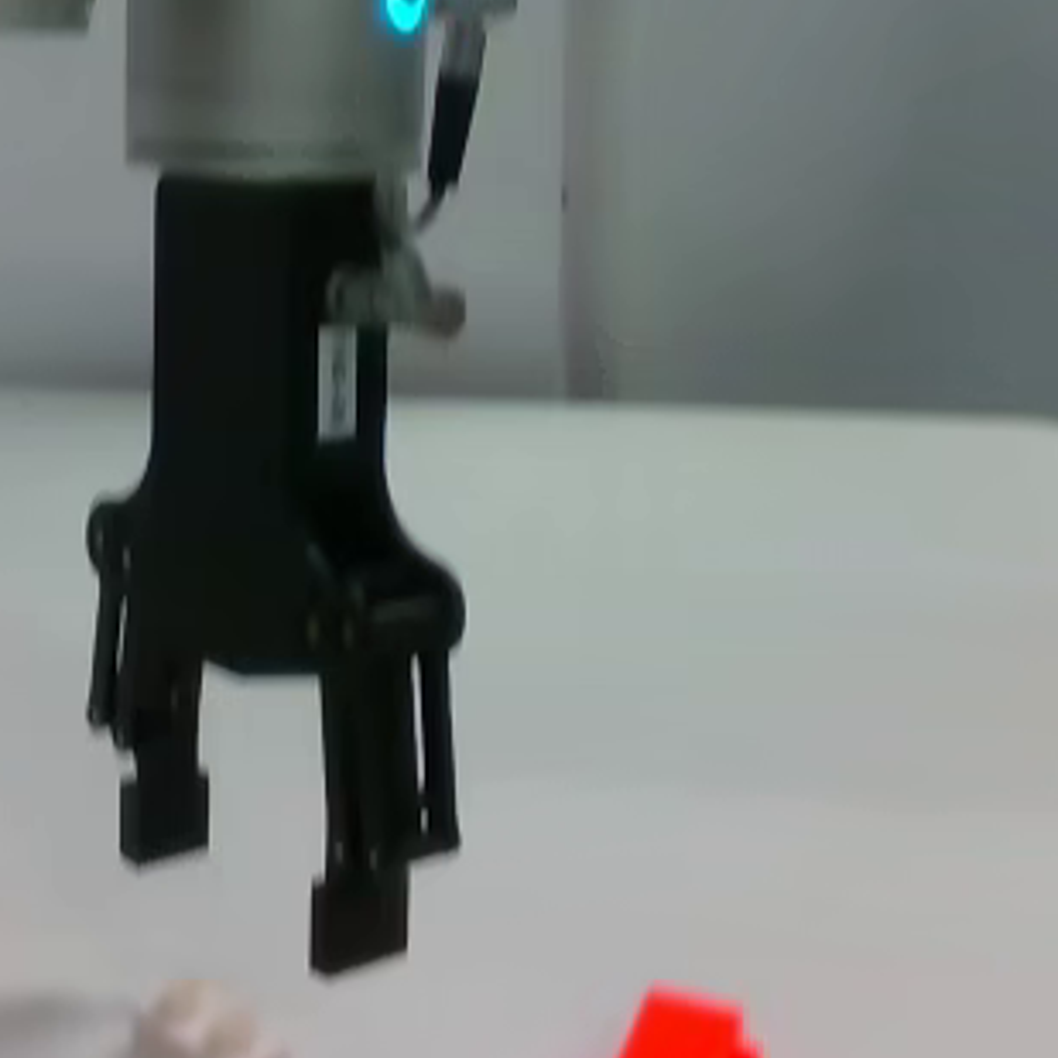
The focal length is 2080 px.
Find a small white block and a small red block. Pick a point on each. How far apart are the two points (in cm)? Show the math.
Small white block: pixel (193, 1018), depth: about 41.9 cm
Small red block: pixel (686, 1039), depth: about 39.5 cm
Offset in the image plane: about 9.3 cm
Depth offset = 41.9 - 39.5 = 2.4 cm
Total distance = sqrt(offset in the image plane^2 + depth offset^2) = sqrt(9.3^2 + 2.4^2) = 9.6 cm
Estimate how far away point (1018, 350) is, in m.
0.838
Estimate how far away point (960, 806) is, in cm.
50.5
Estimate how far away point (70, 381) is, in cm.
85.2
